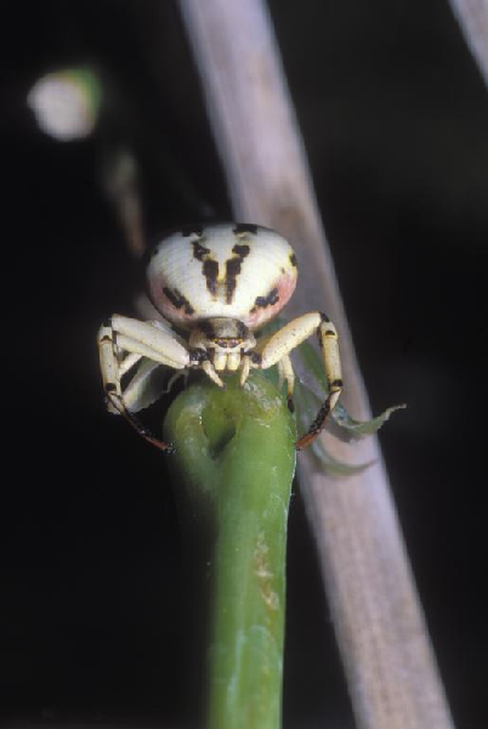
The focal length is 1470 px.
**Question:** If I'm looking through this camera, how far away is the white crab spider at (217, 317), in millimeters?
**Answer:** 78

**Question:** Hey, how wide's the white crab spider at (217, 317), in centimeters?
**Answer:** 1.2

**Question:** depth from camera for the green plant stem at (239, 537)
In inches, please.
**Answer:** 2.6

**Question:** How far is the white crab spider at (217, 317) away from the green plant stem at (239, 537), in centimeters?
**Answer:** 1.6

